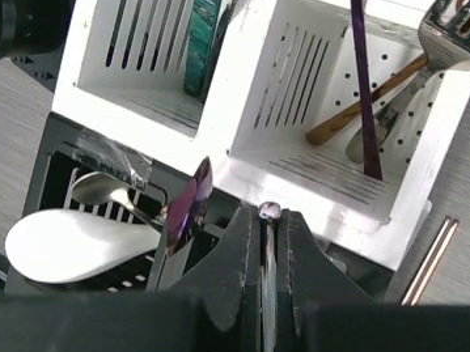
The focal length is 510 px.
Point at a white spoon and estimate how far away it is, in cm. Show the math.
Pixel: (54, 245)
Endpoints: (82, 212), (82, 279)
Span in the image = 279 - 212 = 67 px
Real span ≈ 3.6 cm
Distance = focal length * real span / span in the image = 510 * 3.6 / 67 = 27.4 cm
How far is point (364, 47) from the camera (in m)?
0.208
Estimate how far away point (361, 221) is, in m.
0.205
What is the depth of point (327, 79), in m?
0.313
